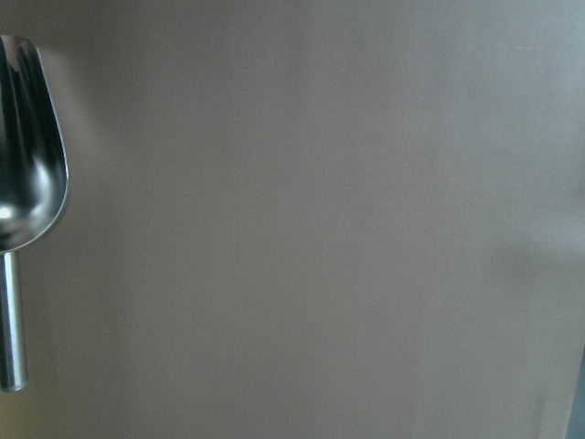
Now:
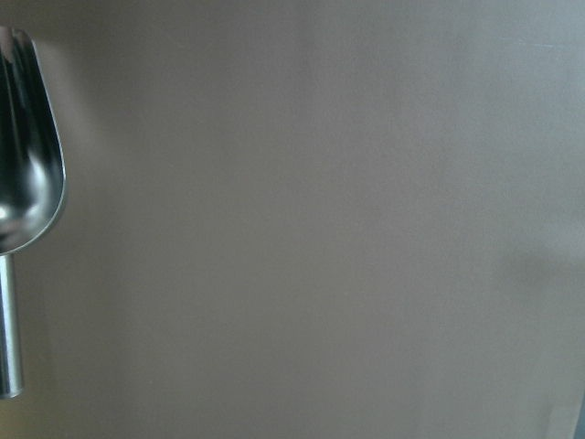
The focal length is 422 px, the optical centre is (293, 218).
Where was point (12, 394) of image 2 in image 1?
[16, 387]
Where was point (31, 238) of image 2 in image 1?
[35, 236]
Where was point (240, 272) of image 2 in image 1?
[237, 269]
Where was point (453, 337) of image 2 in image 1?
[445, 331]
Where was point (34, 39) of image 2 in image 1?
[38, 47]
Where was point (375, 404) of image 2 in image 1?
[370, 398]
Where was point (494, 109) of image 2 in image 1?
[478, 109]
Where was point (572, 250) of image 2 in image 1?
[559, 244]
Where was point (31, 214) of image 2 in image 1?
[35, 213]
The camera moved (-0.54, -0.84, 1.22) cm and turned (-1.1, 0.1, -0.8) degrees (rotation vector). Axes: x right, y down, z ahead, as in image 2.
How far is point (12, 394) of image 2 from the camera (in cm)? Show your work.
In image 1: (16, 387)
Lens distortion: small
Corrected for the turn = (16, 387) rotated by (1.1, -0.1, 0.8) degrees = (15, 374)
Disparity in y = 374 − 394 = -20 px
Pixels from centre = 374 − 218 = 156 px
Depth = (focal length × move down − pixels from centre × move ahead) / disparity = (422 × (-0.84) − 156 × 1.22) / (-20) = (-354.48 − 190.32) / (-20) = -544.8 / (-20) = 27.2 cm
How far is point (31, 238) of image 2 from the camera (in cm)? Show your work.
In image 1: (35, 236)
Lens distortion: small
Corrected for the turn = (35, 236) rotated by (1.1, -0.1, 0.8) degrees = (34, 224)
Disparity in y = 224 − 238 = -14 px
Pixels from centre = 224 − 218 = 6 px
Depth = (focal length × move down − pixels from centre × move ahead) / disparity = (422 × (-0.84) − 6 × 1.22) / (-14) = (-354.48 − 7.32) / (-14) = -361.8 / (-14) = 25.8 cm
